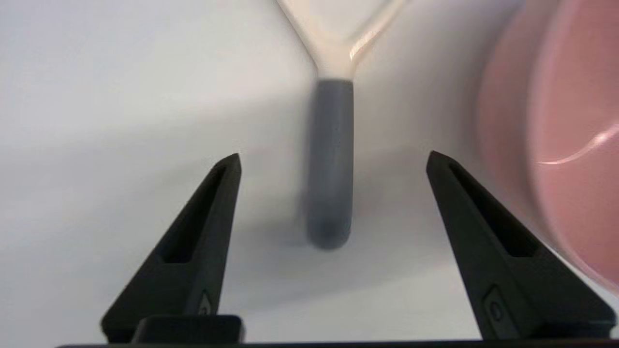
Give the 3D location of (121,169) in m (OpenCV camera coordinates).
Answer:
(-0.099, -0.005, 0.160)

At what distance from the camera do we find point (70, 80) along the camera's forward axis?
0.149 m

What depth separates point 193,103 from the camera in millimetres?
158

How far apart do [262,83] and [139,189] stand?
0.085 meters

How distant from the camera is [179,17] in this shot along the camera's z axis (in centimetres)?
15.0

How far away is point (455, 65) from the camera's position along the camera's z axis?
170 millimetres

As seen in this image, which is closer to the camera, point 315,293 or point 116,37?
point 116,37

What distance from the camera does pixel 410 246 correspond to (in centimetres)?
18.7

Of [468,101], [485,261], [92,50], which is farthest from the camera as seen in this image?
[468,101]

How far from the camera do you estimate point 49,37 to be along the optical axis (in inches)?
5.71

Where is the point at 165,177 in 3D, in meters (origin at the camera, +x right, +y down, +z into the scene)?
(-0.078, 0.000, 0.163)

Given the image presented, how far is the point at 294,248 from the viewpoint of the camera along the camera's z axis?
0.585 feet

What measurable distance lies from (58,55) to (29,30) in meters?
0.015

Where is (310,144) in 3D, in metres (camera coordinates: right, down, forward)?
(-0.002, -0.018, 0.167)

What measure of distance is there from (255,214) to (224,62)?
3.20 inches

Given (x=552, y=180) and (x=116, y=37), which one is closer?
(x=116, y=37)

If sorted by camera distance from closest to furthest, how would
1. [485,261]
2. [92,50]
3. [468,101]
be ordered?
[485,261]
[92,50]
[468,101]

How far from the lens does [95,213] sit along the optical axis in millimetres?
162

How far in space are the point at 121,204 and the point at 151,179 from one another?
2.1 cm

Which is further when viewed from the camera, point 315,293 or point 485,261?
point 315,293

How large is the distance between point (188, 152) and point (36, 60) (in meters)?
0.080

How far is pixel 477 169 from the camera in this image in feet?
0.597

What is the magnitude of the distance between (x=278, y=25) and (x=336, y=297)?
15.5cm
